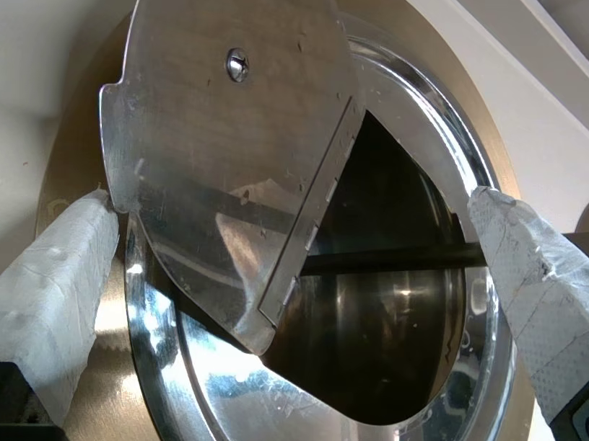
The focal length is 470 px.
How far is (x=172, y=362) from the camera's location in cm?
15.2

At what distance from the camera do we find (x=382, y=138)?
0.238 meters

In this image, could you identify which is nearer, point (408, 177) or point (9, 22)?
point (9, 22)

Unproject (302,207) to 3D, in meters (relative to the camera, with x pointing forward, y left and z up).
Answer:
(0.188, -0.003, 0.005)

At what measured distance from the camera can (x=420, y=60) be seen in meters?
0.258

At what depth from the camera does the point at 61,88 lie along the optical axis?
14.8cm

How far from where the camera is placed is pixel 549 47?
0.347 m

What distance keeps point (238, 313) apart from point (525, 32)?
291 millimetres

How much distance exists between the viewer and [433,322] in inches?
9.97

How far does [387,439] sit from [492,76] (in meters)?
0.246

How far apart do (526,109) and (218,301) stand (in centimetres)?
30.1

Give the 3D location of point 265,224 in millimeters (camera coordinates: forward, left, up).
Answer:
(170, 11, -1)

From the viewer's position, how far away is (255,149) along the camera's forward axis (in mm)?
160

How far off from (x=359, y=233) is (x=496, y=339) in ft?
0.381

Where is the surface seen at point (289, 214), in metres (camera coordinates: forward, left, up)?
(0.181, 0.002, 0.002)

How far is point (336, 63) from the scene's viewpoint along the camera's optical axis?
7.61 inches

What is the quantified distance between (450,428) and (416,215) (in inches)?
4.40

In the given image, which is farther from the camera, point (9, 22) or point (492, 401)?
point (492, 401)

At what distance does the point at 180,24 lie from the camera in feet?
0.414

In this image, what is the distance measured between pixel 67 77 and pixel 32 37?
0.015 m
